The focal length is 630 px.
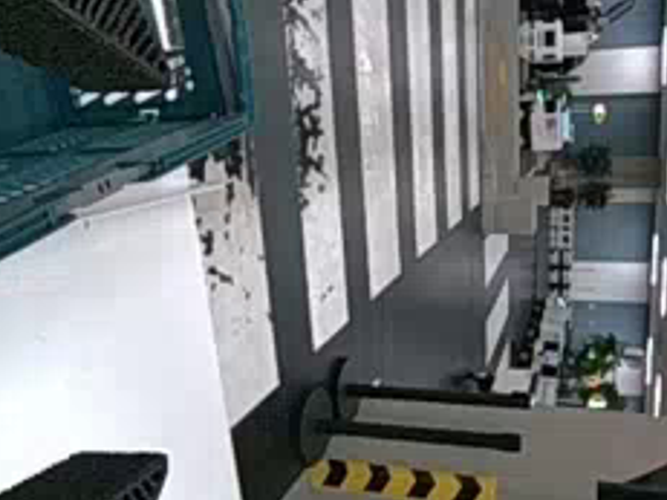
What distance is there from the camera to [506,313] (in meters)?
8.57

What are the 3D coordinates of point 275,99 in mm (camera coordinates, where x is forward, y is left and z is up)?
(2382, 205, 556)

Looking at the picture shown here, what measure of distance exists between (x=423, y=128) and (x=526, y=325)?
25.271ft

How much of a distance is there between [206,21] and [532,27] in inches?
349.03

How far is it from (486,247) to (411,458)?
4512mm

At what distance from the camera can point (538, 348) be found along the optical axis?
9642 millimetres

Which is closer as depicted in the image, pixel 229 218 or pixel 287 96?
pixel 229 218

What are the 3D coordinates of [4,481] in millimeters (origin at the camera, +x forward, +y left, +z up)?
(457, 227, -162)

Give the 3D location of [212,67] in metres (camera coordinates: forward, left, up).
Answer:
(0.439, 0.080, 0.123)

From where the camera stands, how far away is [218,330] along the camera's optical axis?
80.97 inches

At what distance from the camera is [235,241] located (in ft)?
7.04

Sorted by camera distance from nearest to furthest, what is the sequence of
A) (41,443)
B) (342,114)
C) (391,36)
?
(41,443) < (342,114) < (391,36)

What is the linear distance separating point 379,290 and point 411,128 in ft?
3.80

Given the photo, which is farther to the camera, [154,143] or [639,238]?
[639,238]

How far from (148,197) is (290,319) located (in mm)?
1979

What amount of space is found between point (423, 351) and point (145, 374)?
3.97 m

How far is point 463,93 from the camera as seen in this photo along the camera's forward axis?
5.44m

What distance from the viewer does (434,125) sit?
178.26 inches

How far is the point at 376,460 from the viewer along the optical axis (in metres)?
2.73

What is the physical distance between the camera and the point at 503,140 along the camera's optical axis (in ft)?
23.01

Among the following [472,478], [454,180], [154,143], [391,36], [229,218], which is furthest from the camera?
[454,180]

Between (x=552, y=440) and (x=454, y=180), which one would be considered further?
(x=454, y=180)

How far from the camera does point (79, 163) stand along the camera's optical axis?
1.238 ft
